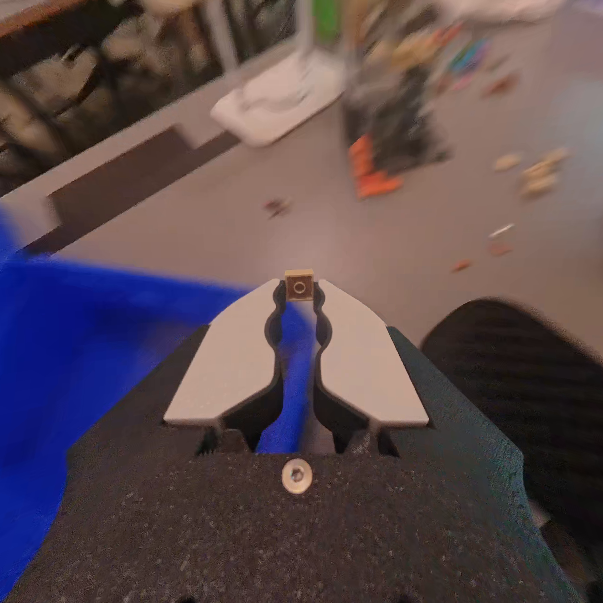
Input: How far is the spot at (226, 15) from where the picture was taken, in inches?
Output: 56.3 in
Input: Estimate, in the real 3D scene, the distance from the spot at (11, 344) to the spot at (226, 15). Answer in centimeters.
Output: 204.3 cm
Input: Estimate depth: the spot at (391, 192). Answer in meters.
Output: 0.335 m
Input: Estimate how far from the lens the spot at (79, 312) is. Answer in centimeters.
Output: 30.1 cm
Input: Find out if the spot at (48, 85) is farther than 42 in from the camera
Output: Yes
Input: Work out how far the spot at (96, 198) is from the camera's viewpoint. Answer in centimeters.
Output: 40.5 cm
